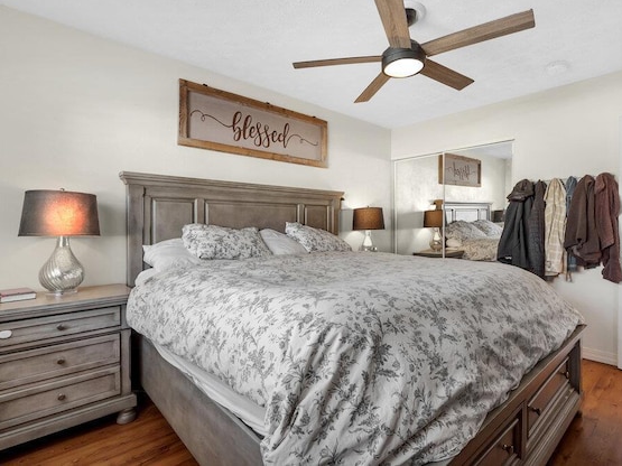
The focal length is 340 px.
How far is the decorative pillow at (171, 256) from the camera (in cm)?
228.7
